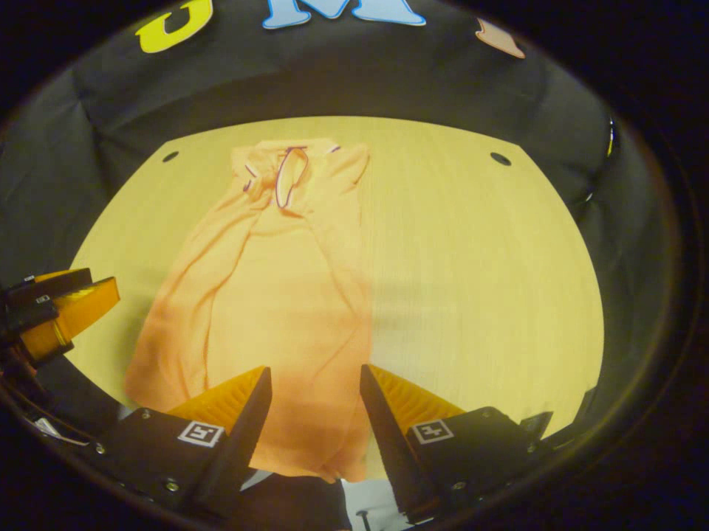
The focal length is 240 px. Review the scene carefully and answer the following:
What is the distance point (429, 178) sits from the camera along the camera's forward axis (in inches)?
14.57

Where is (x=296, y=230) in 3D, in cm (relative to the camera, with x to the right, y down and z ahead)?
(-7.2, -5.1, 29.0)

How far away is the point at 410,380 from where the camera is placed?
0.203 meters

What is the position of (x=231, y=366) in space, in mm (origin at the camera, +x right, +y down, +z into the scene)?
(-121, 117, 196)

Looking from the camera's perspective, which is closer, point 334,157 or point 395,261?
point 395,261

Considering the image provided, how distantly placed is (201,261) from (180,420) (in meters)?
0.249

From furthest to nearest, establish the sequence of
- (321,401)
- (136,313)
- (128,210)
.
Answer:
(128,210) → (136,313) → (321,401)

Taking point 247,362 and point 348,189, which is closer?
point 247,362

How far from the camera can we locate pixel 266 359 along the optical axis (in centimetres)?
20.4

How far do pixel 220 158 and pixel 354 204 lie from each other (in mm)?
341

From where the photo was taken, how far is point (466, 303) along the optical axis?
0.247 metres

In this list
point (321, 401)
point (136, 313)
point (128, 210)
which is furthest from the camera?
point (128, 210)

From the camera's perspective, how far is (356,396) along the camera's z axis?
19.0 cm

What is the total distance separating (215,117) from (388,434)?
31.23 inches

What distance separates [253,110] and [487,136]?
655 mm

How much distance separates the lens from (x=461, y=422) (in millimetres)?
68

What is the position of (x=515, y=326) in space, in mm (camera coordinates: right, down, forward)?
(201, 80, 232)

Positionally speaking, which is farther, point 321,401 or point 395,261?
point 395,261

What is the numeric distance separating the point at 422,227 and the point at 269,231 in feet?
0.657

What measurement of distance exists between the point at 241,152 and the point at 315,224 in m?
0.268

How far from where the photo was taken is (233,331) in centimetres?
21.6

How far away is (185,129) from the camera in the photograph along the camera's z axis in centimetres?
47.1

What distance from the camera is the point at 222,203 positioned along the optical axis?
304 millimetres
